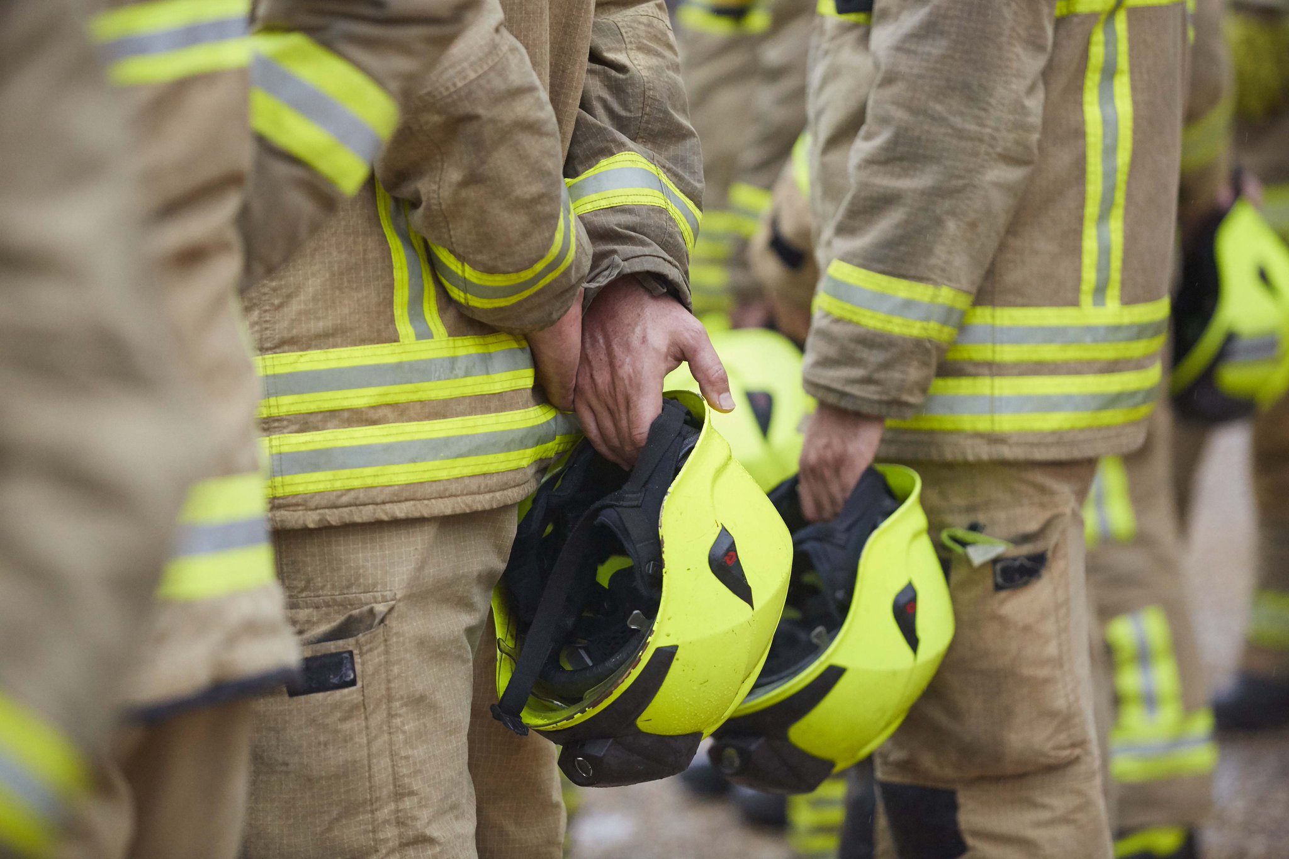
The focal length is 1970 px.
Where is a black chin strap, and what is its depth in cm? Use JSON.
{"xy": [580, 549], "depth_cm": 147.4}
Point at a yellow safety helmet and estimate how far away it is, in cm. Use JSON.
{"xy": [639, 600], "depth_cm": 148.8}
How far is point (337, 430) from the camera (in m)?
1.346
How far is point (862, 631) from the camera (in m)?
1.639
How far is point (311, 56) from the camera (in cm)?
116.9
